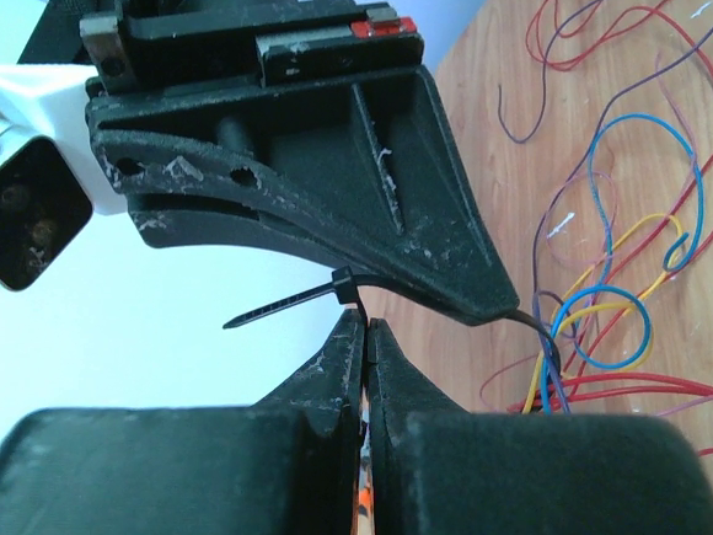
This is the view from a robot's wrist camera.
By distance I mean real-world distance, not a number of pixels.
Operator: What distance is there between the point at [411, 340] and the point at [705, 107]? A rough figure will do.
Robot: 30 cm
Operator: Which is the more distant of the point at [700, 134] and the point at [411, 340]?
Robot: the point at [411, 340]
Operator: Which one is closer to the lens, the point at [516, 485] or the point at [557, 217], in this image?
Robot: the point at [516, 485]
